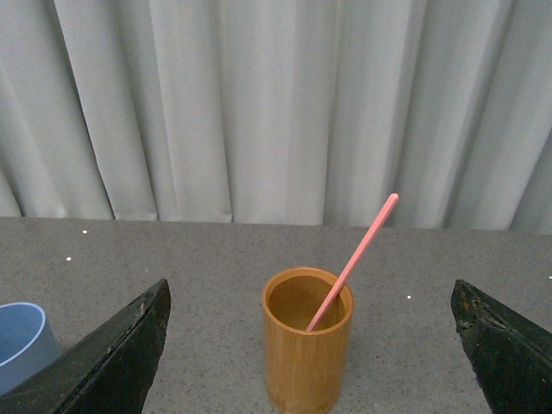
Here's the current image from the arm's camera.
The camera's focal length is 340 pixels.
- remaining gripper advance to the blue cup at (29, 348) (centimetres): 11.4
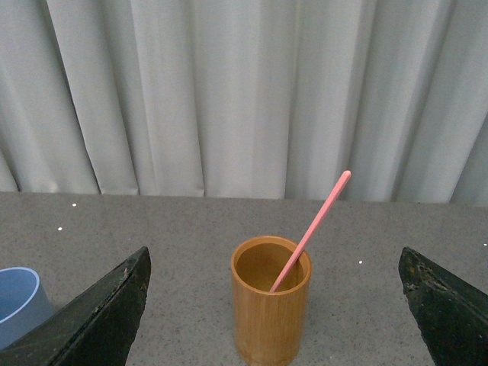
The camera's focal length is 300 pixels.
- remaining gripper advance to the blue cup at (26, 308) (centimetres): 11.5
